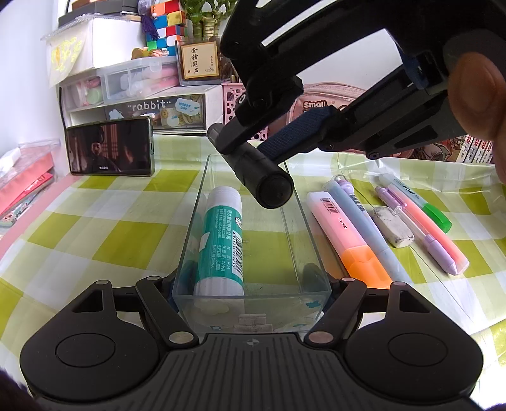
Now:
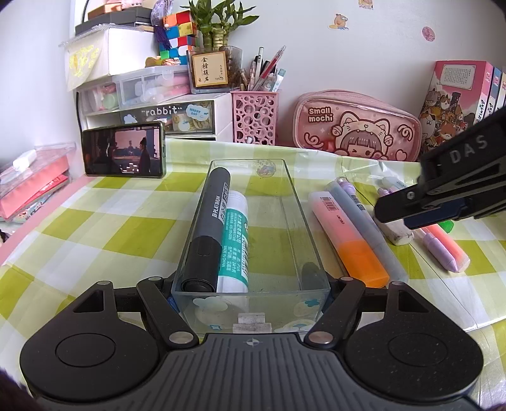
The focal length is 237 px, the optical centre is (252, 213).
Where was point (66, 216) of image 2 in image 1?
[51, 222]
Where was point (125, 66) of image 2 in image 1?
[110, 58]
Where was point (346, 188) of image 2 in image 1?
[345, 188]
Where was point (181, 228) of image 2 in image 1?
[175, 233]
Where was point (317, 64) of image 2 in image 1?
hidden
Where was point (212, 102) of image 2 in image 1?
[203, 95]
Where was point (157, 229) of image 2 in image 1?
[148, 234]
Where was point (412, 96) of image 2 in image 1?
hidden
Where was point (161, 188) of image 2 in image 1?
[150, 188]
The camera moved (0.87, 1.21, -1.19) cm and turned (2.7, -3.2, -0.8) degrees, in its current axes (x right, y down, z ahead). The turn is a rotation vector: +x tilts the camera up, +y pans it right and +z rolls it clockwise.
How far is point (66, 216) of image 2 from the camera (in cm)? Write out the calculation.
In image 1: (51, 222)
Lens distortion: too large to triangulate
Depth ≈ 22.3 cm
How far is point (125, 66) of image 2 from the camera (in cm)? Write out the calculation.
In image 1: (110, 58)
Lens distortion: too large to triangulate
Depth ≈ 24.2 cm
